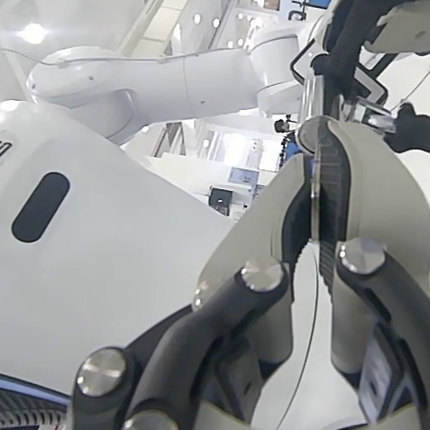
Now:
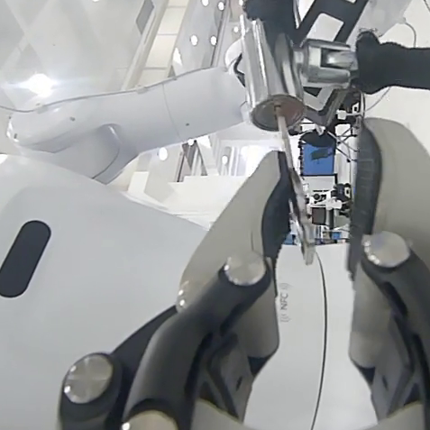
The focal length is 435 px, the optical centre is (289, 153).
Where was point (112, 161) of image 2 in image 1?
[124, 126]
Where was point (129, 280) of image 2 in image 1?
[138, 245]
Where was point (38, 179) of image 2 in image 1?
[62, 132]
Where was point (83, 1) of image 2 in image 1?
out of view
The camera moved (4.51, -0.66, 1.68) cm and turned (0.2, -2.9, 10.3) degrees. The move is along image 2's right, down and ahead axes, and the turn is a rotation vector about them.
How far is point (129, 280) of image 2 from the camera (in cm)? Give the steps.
In image 1: (138, 245)
Lens distortion: small
With the camera's turn undone = (138, 245) rotated by (-0.2, 2.9, -10.3) degrees = (181, 268)
Shift in x = 181 - 129 = 52 px
Pixels from centre = 181 - 289 = -108 px
Depth = (focal length × move right - pixels from centre × move ahead) / shift = (435 × 4.51 - (-108) × 1.68) / 52 = (1961.85 - (-181.44)) / 52 = 2143.29 / 52 = 41.2 cm
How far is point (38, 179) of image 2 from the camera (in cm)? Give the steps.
In image 1: (62, 132)
Lens distortion: too large to triangulate
Depth by eye ≈ 43.6 cm
